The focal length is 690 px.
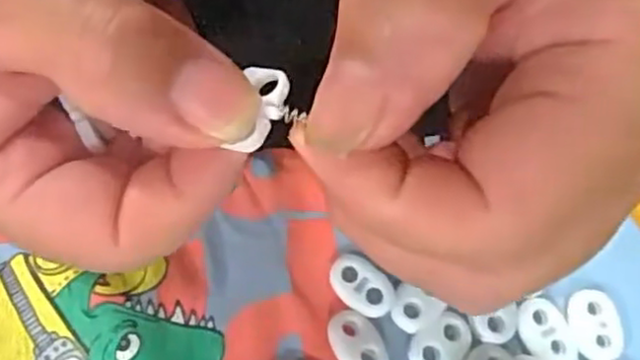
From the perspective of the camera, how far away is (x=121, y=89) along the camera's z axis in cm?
11.8

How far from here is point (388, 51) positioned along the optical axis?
118 mm

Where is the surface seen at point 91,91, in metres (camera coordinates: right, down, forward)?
(-0.041, -0.016, 0.118)

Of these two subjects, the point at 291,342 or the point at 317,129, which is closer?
the point at 317,129

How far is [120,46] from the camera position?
11.7 cm

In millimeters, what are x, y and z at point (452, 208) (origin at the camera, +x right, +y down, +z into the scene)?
(21, 4, 119)

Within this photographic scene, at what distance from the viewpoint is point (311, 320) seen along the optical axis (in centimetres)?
23.1

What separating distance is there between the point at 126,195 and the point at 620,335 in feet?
0.59

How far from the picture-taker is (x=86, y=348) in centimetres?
21.1

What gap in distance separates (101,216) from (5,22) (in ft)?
0.14

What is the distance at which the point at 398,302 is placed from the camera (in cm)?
23.2

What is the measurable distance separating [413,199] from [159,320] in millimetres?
121

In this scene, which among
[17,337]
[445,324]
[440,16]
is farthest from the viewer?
[445,324]

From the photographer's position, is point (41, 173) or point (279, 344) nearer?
point (41, 173)

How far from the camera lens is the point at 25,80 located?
0.13 m

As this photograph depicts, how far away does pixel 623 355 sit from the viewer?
0.800 feet

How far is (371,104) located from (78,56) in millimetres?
52

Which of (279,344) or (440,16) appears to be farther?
(279,344)

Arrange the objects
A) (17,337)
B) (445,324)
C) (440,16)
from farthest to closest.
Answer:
(445,324)
(17,337)
(440,16)

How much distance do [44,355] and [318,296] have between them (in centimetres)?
9.1

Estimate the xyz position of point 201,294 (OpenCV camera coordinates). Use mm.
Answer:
(-39, 37, 223)

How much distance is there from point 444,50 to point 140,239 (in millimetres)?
65

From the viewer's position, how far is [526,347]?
0.24m
